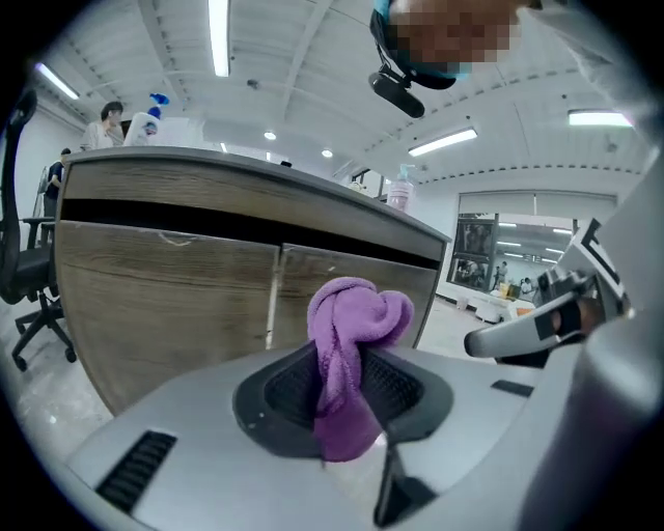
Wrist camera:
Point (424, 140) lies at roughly 209.4 centimetres from the camera.
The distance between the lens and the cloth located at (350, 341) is 9.3 centimetres.
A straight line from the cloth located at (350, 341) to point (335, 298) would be 3.0 centimetres long.
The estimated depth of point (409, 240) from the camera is 28.6 centimetres.
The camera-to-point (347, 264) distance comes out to 23.9 centimetres.
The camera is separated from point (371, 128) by 221.2 centimetres.
